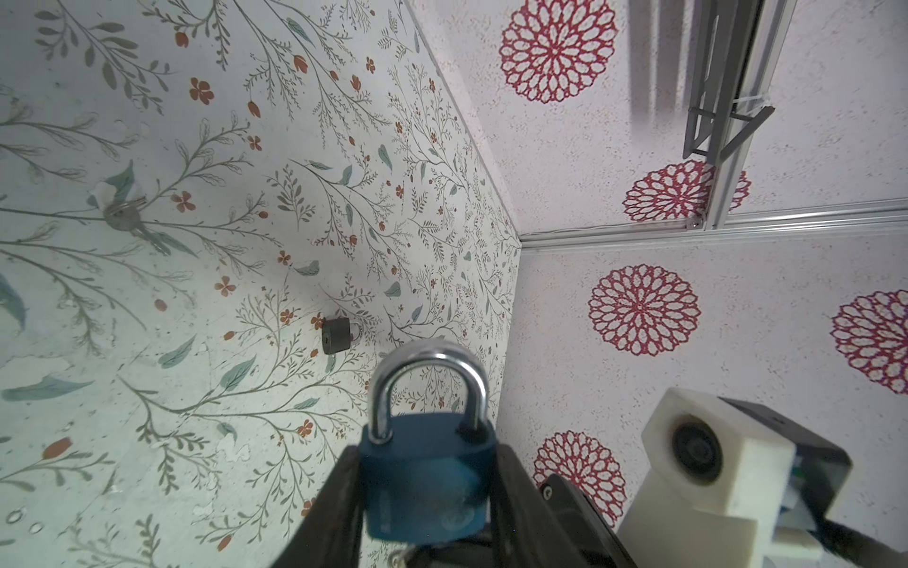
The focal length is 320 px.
Q1. Quick check: width of the blue padlock?
A. 18 millimetres
B. 36 millimetres
A1. B.

Q2. How far is the blue padlock from where the picture was taken?
A. 80 millimetres
B. 327 millimetres
C. 40 millimetres
D. 162 millimetres
A2. A.

Q3. Say how far the blue padlock @ <427, 456> is from the steel shackle @ <427, 351>.
A. 24 millimetres
B. 11 millimetres
A3. A.

